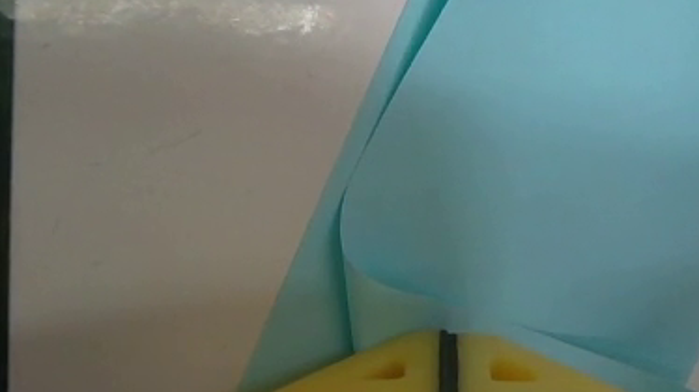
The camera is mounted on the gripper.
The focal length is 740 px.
Q: The turquoise-blue paper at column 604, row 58, left or right of the fingertips, and how much? No need to be exact. Tell me briefly.
A: Around 0.02 meters to the right.
Q: Would the hand remain short of the turquoise-blue paper following a 0.021 meters forward move along its axis? Yes or no?
A: Yes.
Q: Determine the vertical component, in the gripper camera image, of the turquoise-blue paper's offset from the gripper's pointing line. No need to be exact. Tell me briefly.
A: 0.03 meters up.
